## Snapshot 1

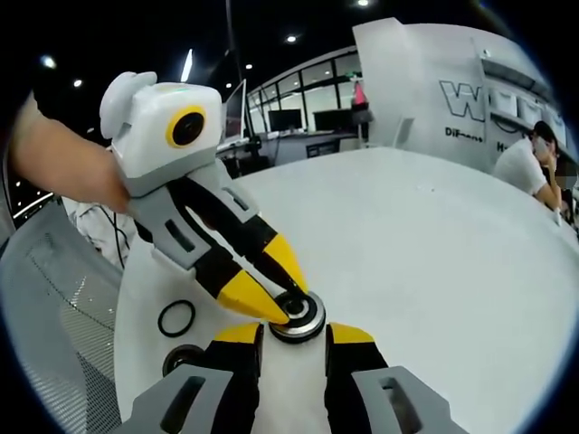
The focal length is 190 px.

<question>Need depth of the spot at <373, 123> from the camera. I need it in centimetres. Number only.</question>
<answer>201.4</answer>
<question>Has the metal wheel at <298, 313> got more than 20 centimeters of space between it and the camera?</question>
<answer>No.</answer>
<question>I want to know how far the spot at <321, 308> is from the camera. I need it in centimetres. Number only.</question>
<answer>12.7</answer>
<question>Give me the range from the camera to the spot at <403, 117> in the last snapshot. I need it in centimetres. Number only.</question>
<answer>127.0</answer>
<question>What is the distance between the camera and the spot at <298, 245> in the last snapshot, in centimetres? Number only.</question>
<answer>23.2</answer>
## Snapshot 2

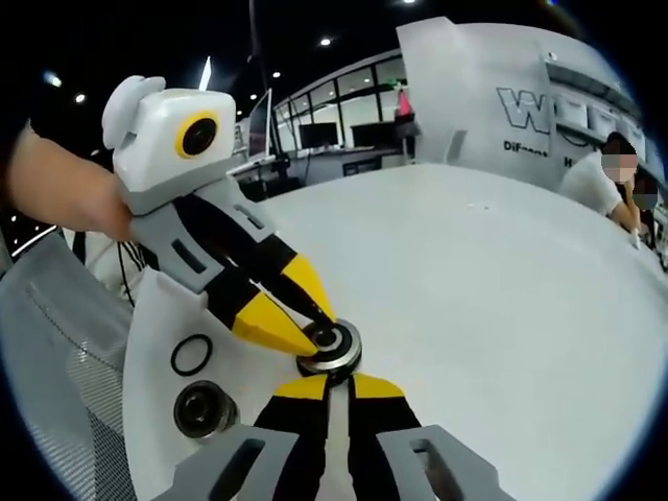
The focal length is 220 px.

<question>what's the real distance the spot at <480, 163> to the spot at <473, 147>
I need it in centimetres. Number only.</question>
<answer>18.0</answer>
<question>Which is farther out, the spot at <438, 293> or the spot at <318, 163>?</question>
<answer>spot at <318, 163></answer>
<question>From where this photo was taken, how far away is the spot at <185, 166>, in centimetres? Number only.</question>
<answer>8.1</answer>
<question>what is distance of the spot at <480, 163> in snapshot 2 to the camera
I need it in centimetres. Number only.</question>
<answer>175.3</answer>
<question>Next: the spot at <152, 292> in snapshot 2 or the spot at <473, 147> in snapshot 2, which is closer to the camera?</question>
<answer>spot at <152, 292> in snapshot 2</answer>
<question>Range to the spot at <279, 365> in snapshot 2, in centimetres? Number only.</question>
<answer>13.7</answer>
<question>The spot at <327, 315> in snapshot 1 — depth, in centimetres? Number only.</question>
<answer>14.3</answer>
